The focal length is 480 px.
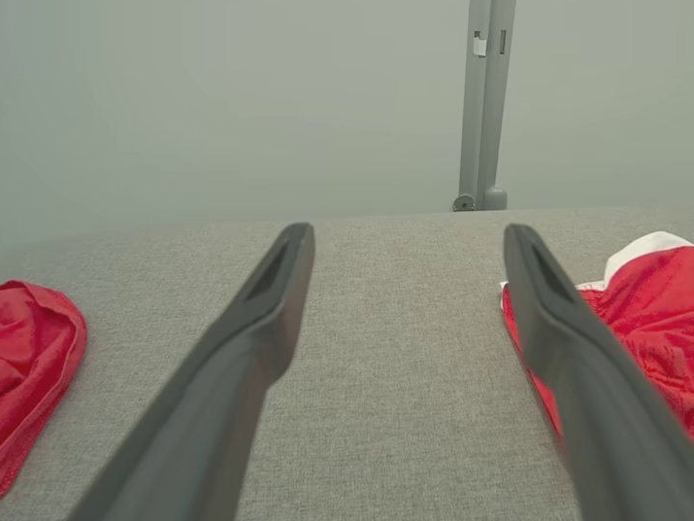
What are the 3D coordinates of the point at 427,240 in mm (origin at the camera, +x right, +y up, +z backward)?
(74, 18, -424)

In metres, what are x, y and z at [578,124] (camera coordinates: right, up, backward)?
(0.378, 0.220, -0.726)

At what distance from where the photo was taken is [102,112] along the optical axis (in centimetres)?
70.4

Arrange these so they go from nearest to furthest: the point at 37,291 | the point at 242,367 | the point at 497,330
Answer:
the point at 242,367 < the point at 497,330 < the point at 37,291

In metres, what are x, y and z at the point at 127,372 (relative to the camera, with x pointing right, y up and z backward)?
(-0.134, -0.068, -0.314)

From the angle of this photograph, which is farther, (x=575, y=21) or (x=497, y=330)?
(x=575, y=21)

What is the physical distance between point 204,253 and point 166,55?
0.380m

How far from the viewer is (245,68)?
66.9cm

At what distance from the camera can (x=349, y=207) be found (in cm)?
79.2

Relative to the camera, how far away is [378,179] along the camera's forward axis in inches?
30.07

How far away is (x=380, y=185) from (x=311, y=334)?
1.587 ft

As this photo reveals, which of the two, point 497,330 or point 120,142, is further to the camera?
point 120,142

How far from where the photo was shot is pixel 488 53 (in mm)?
667

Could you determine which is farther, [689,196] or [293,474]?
[689,196]

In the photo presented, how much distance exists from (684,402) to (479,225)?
26.7cm

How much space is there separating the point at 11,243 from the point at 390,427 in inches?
31.94

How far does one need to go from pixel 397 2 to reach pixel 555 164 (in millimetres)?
375

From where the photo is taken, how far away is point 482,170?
76.8cm

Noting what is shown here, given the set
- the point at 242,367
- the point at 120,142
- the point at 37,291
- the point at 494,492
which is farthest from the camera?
the point at 120,142

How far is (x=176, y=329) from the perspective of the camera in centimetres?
34.1

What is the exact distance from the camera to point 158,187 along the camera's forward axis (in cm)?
77.1

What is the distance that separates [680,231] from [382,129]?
0.435 meters

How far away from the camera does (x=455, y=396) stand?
0.275 meters
